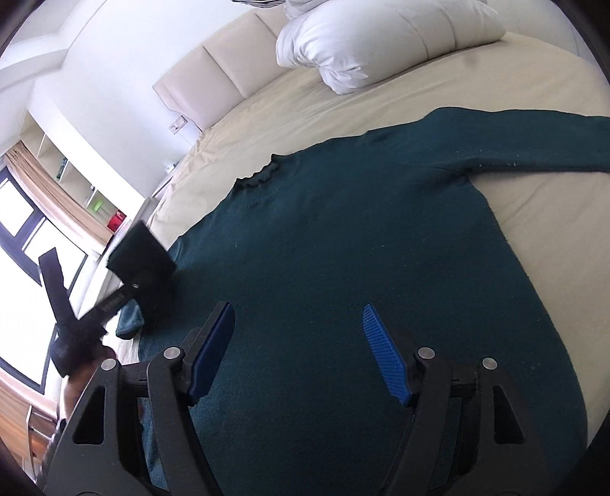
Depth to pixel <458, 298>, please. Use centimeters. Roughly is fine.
I'd estimate 15 cm.
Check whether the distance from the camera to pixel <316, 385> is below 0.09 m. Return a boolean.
false
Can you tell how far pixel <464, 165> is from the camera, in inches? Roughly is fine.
Depth: 8 in.
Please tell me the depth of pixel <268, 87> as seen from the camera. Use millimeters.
1318 mm or so.
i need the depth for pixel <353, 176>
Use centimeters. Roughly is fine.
30 cm from the camera.
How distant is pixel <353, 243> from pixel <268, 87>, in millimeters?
Roughly 1533 mm.
